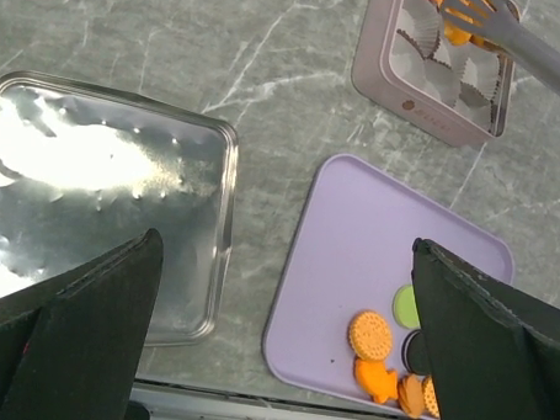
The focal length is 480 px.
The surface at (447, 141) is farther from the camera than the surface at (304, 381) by 10.7 cm.
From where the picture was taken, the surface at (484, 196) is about 58.5 cm away.
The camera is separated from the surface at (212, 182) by 41.1 cm.
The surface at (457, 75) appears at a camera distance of 52.6 cm.
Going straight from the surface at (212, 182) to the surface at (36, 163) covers 13.2 cm.
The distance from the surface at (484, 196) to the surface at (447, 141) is 9.3 cm.
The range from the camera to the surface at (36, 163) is 34.7 cm.
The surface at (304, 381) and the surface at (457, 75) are 36.3 cm apart.
